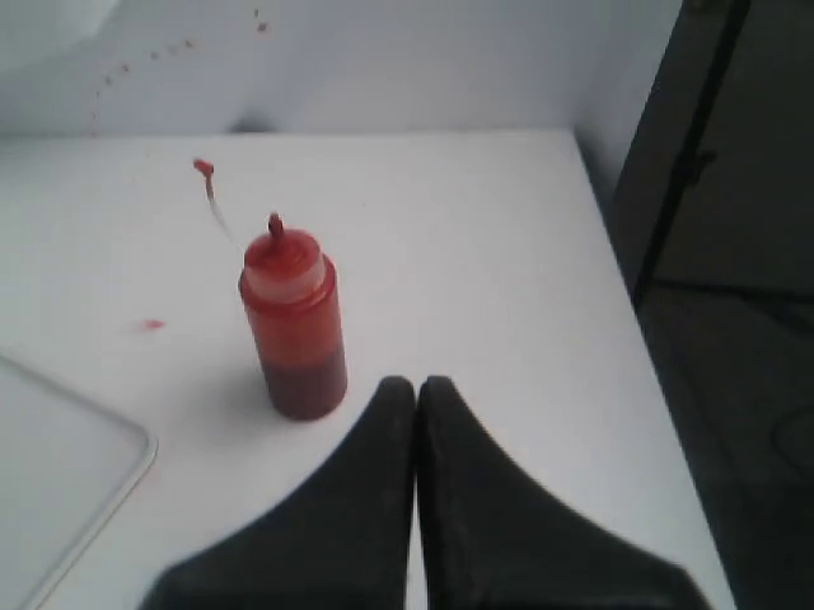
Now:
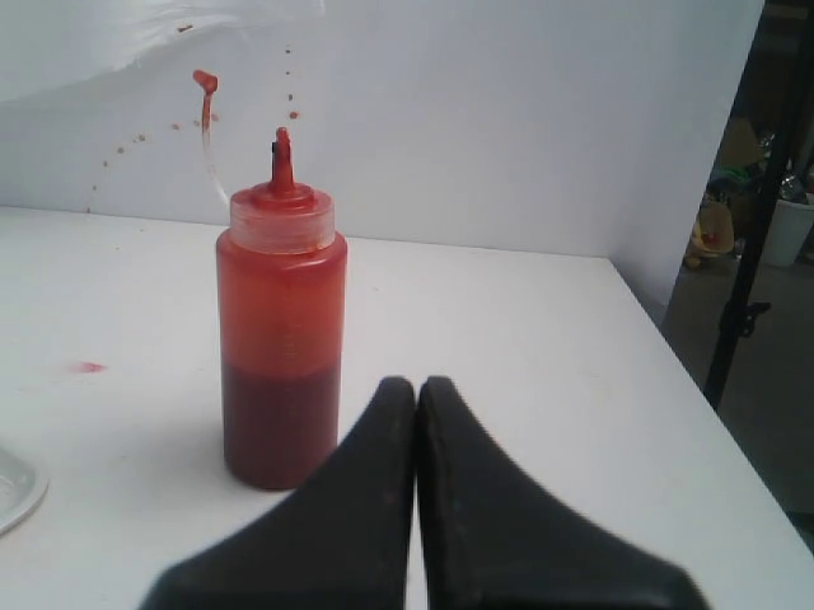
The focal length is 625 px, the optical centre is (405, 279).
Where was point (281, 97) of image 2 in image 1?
[247, 17]
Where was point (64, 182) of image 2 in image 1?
[64, 112]
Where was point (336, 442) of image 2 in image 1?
[347, 376]
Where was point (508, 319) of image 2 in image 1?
[477, 224]
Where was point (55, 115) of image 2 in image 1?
[39, 57]
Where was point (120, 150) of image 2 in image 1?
[109, 81]
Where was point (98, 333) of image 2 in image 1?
[147, 286]
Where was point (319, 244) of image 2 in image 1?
[315, 287]
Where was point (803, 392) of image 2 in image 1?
[782, 154]
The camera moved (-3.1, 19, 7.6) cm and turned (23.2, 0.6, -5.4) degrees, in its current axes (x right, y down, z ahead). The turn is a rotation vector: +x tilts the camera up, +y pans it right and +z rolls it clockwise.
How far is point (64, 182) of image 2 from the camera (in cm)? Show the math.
In image 1: (64, 112)
Lens distortion: small
Corrected for the turn = (64, 112) rotated by (-23.2, -0.6, 5.4) degrees = (72, 338)
Parallax in y = 338 - 182 = 156 px
Pixels from centre = 338 - 279 = 59 px
Depth = (focal length * move down - pixels from centre * move ahead) / parallax = (625 * 19 - 59 * 7.6) / 156 = (11875 - 448.4) / 156 = 11426.6 / 156 = 73.2 cm
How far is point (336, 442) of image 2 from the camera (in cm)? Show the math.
In image 1: (347, 376)
Lens distortion: small
Corrected for the turn = (347, 376) rotated by (-23.2, -0.6, 5.4) degrees = (307, 662)
Parallax in y = 662 - 442 = 220 px
Pixels from centre = 662 - 279 = 383 px
Depth = (focal length * move down - pixels from centre * move ahead) / parallax = (625 * 19 - 383 * 7.6) / 220 = (11875 - 2910.8) / 220 = 8964.2 / 220 = 40.7 cm
